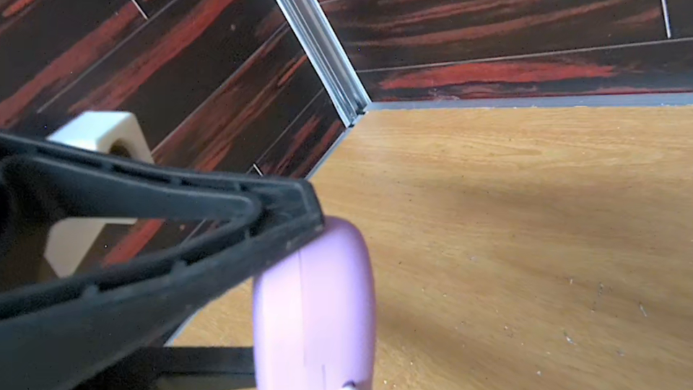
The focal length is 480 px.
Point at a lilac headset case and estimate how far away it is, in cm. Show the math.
Pixel: (314, 297)
Edges: (254, 339), (375, 336)
Span in pixels = sqrt((375 - 254)^2 + (339 - 336)^2) = 121 px
Physical span ≈ 2.6 cm
Depth = focal length * physical span / span in pixels = 480 * 2.6 / 121 = 10.3 cm
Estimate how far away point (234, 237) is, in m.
0.097
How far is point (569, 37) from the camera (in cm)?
48.2
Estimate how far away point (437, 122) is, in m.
0.618
